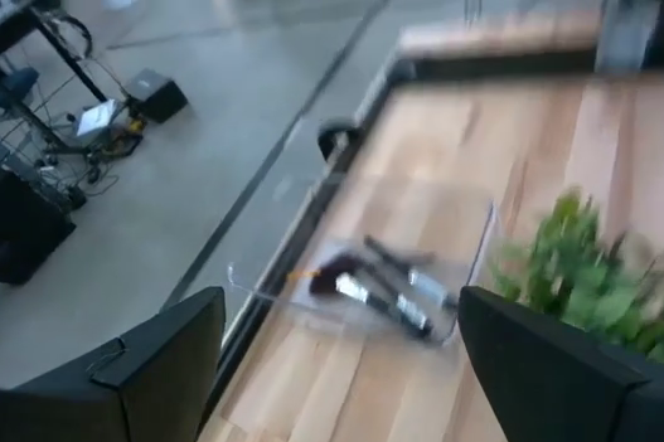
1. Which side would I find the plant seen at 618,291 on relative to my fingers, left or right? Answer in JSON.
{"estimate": "right"}
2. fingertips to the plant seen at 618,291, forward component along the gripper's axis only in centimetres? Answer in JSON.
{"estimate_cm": 11.4}
